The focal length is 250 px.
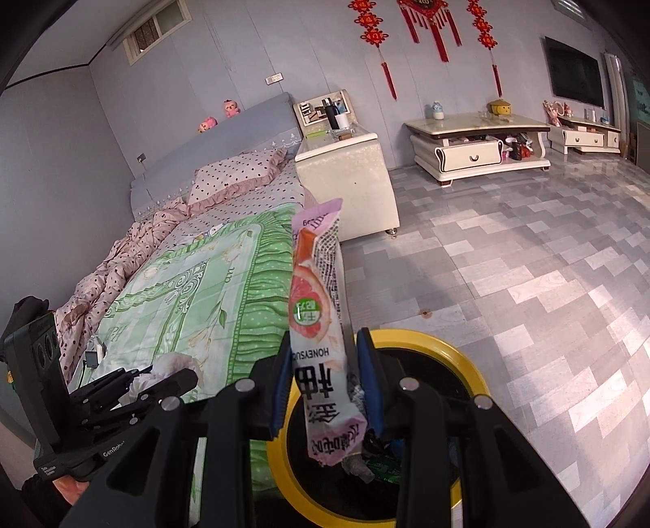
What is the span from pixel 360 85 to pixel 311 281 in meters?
2.40

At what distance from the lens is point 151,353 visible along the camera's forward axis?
54.1 centimetres

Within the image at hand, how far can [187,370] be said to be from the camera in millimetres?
167

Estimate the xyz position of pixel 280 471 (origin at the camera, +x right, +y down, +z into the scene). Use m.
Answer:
(-0.053, 0.230, 0.226)

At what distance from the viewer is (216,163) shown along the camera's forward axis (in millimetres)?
1761

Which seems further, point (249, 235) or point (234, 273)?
point (249, 235)

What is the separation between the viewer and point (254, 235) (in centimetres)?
75.5

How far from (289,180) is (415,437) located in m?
1.43

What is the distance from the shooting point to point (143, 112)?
5.554 feet

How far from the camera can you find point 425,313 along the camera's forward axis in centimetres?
95.8

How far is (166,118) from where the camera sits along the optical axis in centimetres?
180.7

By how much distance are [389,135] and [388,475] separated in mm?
2478

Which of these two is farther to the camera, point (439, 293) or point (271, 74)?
point (271, 74)

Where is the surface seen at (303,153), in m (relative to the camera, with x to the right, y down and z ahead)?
(-0.113, -0.648, 1.198)

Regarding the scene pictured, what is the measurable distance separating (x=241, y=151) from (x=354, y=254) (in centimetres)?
131.5

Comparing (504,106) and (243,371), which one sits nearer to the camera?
(243,371)

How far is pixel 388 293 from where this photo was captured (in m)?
1.11
